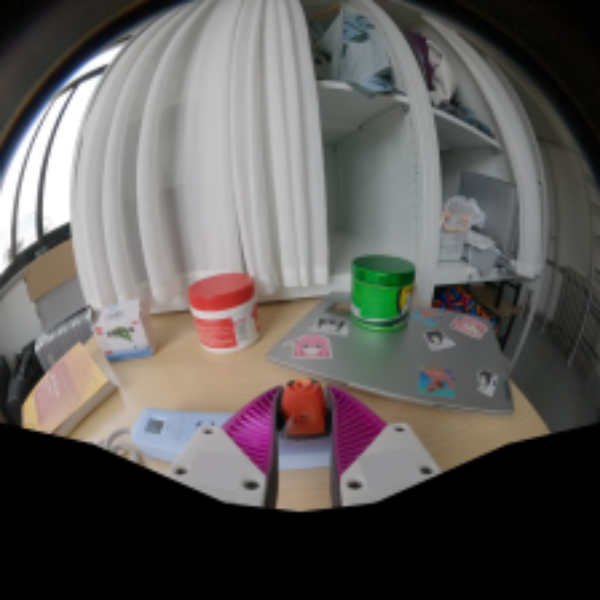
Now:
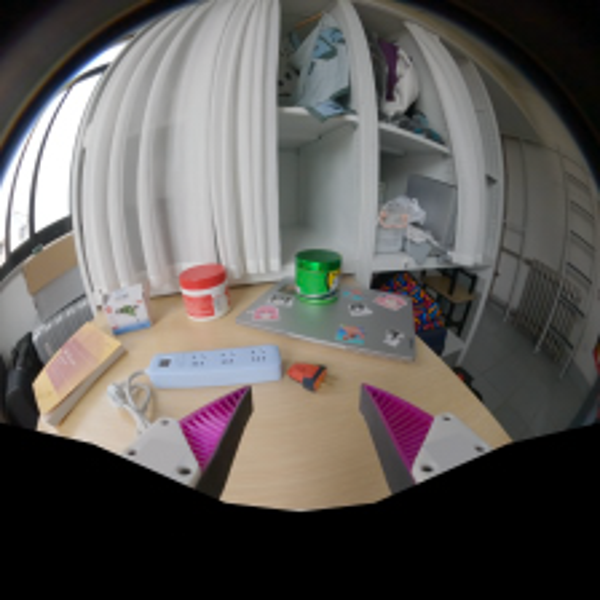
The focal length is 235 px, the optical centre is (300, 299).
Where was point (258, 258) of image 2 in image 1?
[298, 266]
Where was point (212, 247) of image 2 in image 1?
[236, 251]
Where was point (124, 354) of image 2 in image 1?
[114, 393]
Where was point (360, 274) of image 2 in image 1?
[421, 288]
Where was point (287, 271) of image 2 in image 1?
[338, 285]
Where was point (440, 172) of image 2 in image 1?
[492, 170]
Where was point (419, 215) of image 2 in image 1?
[479, 217]
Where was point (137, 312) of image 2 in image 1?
[134, 336]
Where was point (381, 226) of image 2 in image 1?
[444, 228]
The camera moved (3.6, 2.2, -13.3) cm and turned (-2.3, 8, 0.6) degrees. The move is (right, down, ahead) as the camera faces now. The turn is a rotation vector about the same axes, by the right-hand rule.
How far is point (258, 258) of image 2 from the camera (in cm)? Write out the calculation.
Match in image 1: (298, 266)
Lens distortion: small
Without the rotation = (298, 266) rotated by (2.3, -8, -0.6) degrees = (264, 256)
Disparity in x = 264 − 258 = 6 px, too small to triangulate
Depth ≈ 50.3 cm
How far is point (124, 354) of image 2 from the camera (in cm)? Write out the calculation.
Match in image 1: (114, 393)
Lens distortion: too large to triangulate
Depth ≈ 32.3 cm
